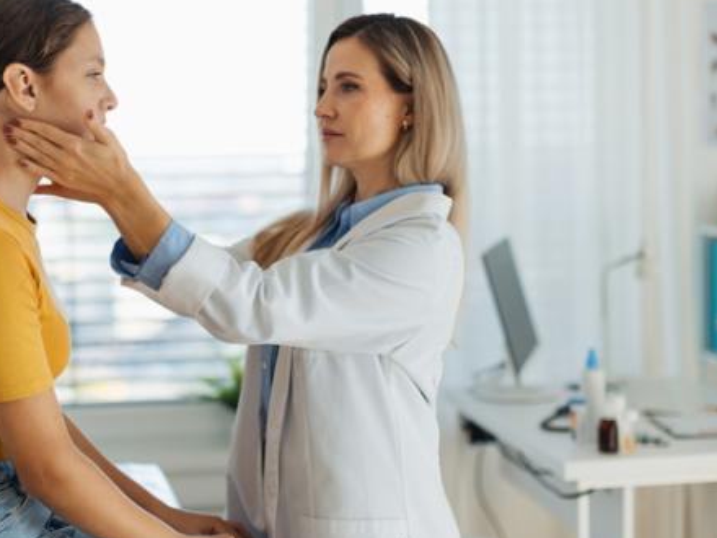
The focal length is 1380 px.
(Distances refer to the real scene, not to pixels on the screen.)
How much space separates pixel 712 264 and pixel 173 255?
100 inches

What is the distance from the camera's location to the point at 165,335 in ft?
12.3

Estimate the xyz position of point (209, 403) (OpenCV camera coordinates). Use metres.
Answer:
(-0.41, 0.37, 3.78)

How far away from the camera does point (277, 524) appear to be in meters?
1.96

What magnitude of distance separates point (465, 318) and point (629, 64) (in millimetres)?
819

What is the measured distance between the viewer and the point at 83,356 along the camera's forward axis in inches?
147

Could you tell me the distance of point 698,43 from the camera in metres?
3.88

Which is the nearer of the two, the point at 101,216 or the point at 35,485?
the point at 35,485

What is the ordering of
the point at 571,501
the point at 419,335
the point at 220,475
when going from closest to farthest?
the point at 419,335 < the point at 571,501 < the point at 220,475

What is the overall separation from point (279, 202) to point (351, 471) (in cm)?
194

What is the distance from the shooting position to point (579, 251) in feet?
12.3

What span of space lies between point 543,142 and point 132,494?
6.80 feet

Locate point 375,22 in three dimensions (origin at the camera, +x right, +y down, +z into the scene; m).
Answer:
(0.03, -0.38, 2.13)

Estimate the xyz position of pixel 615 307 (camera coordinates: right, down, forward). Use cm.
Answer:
(70, 10, 380)

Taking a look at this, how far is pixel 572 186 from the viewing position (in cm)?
375

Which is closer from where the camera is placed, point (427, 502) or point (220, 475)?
point (427, 502)

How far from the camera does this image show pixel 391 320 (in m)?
1.86

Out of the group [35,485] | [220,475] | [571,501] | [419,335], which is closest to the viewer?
[35,485]

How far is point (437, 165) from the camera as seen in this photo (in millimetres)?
2076

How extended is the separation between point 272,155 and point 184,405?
0.73 m

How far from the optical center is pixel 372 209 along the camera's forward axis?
2069mm

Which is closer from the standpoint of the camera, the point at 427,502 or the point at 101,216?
the point at 427,502

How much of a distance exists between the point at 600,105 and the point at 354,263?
80.9 inches
